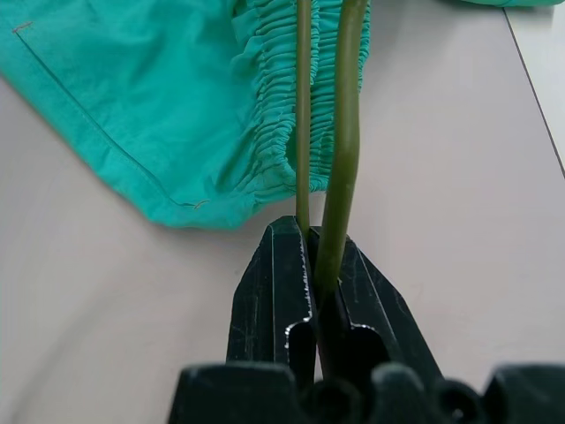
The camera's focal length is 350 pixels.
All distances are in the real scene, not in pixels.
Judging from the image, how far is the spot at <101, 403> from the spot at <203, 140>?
around 11.6cm
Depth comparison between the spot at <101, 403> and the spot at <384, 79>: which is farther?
the spot at <384, 79>
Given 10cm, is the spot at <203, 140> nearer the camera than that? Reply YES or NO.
NO
